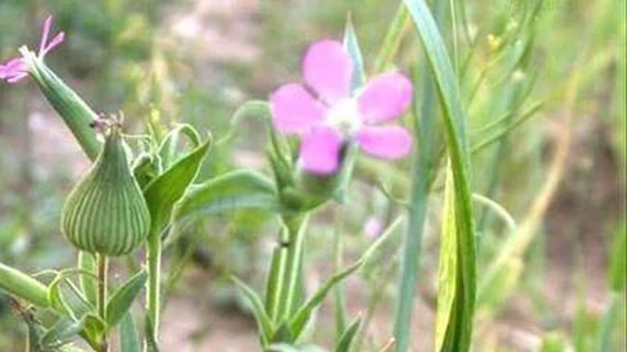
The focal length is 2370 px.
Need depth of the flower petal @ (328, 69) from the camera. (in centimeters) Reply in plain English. It's about 40.1 cm away.
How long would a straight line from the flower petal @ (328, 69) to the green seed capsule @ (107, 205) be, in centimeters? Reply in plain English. Looks like 4.8 cm.
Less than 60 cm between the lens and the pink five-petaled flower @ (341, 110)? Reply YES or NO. YES
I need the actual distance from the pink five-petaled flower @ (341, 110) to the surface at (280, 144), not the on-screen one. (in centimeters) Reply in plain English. Just about 1.8 cm.
